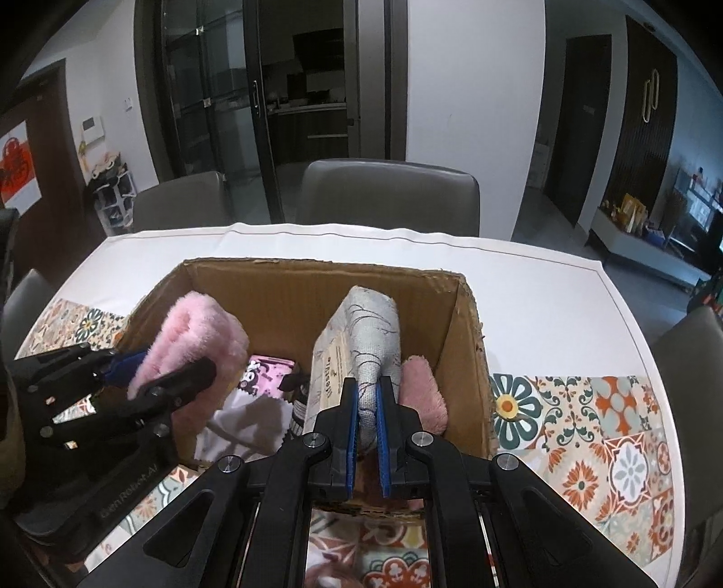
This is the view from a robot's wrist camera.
1. Distance of the spot at pixel (535, 364) from the lens? Measure in centimetres.
29.3
2. Which of these is closer to the viewer: the spot at pixel (208, 346) or the spot at pixel (591, 296)?
spot at pixel (208, 346)
3. Okay, the spot at pixel (214, 287) versus the spot at pixel (247, 136): which one's closer to the camera?
spot at pixel (214, 287)
4. Guess how far the spot at pixel (281, 120) is from the lens. Measure in centimetres.
261.5
